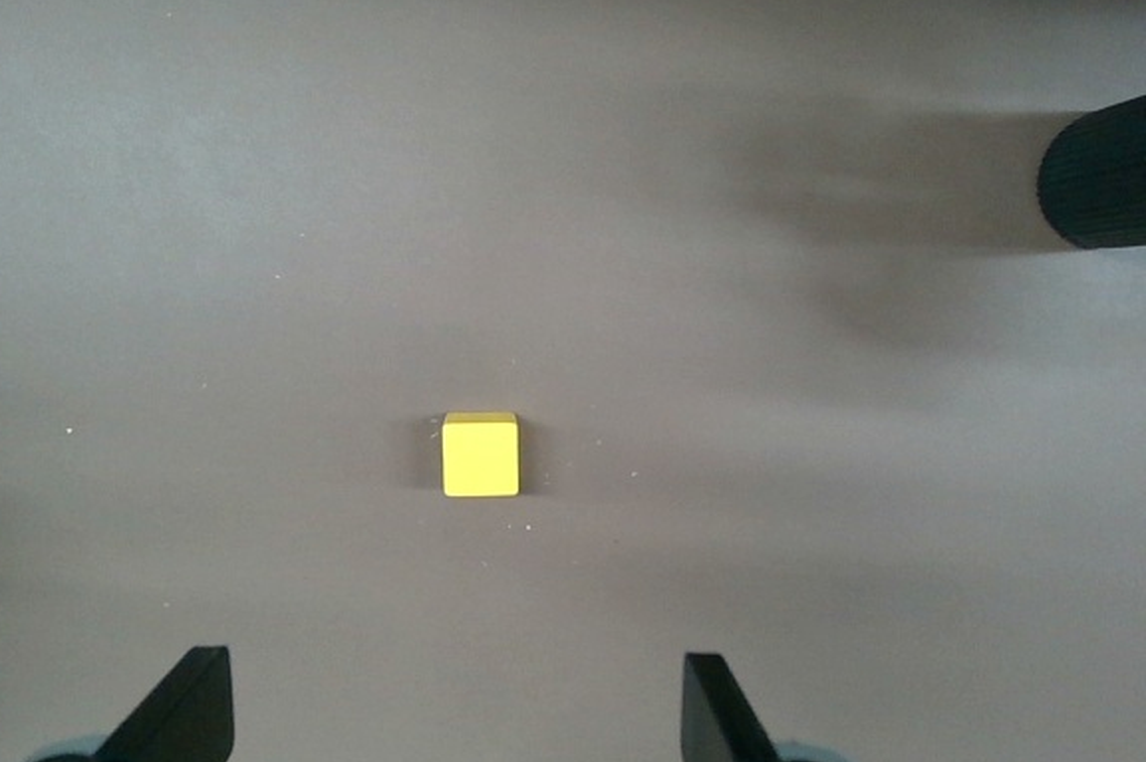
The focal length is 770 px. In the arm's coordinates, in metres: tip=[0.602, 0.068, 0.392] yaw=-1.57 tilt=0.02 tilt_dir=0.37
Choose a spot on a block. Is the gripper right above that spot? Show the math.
Block: pixel (481, 455)
Going straight down, the gripper lands at: (497, 428)
Error right in the picture ≈ -0.011 m
Error up in the picture ≈ -0.017 m
Picture right, in the arm's axes = (cos(yaw), sin(yaw)) = (cos(-1.57), sin(-1.57)) = (0.001, -1.000)
Picture up, in the arm's axes = (-sin(yaw), cos(yaw)) = (1.000, 0.001)
Move = error right · picture right + error up · picture up = -0.011 · (0.001, -1.000) + (-0.017) · (1.000, 0.001) = (-0.017, 0.011) m
Goal = tip + move = (0.602, 0.068) + (-0.017, 0.011) = (0.585, 0.079) m
Length of the move = √((-0.017)² + 0.011²) = 0.02025 m
Lined up (within 0.02 m)? 0.02025 ≥ 0.02, so no
